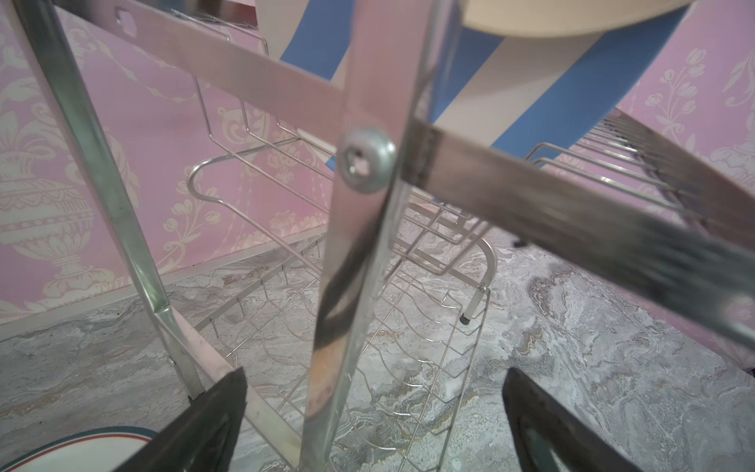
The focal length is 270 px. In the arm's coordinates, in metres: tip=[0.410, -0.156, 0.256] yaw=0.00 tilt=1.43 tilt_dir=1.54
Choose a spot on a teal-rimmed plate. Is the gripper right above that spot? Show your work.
Teal-rimmed plate: at (81, 450)
Where the gripper would land: below the picture
Offset right in the picture ≈ -0.211 m
Offset up in the picture ≈ 0.038 m
Picture right, in the arm's axes = (cos(yaw), sin(yaw)) = (cos(0.00), sin(0.00)) = (1.000, 0.000)
Picture up, in the arm's axes = (-sin(yaw), cos(yaw)) = (0.000, 1.000)
Move = offset right × picture right + offset up × picture up = -0.211 × (1.000, 0.000) + 0.038 × (0.000, 1.000) = (-0.211, 0.038) m
Goal = tip + move = (0.410, -0.156) + (-0.211, 0.038) = (0.199, -0.118) m
Length of the move = √((-0.211)² + 0.038²) = 0.214 m
Lined up (within 0.02 m)? 0.214 ≥ 0.02, so no
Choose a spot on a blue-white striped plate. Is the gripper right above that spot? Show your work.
Blue-white striped plate: at (510, 82)
Where the gripper would land: below the picture
Offset right in the picture ≈ 0.043 m
Offset up in the picture ≈ 0.082 m
Picture right, in the arm's axes = (cos(yaw), sin(yaw)) = (cos(0.00), sin(0.00)) = (1.000, 0.000)
Picture up, in the arm's axes = (-sin(yaw), cos(yaw)) = (0.000, 1.000)
Move = offset right × picture right + offset up × picture up = 0.043 × (1.000, 0.000) + 0.082 × (0.000, 1.000) = (0.043, 0.082) m
Goal = tip + move = (0.410, -0.156) + (0.043, 0.082) = (0.453, -0.074) m
Length of the move = √(0.043² + 0.082²) = 0.093 m
Lined up (within 0.02 m)? 0.093 ≥ 0.02, so no
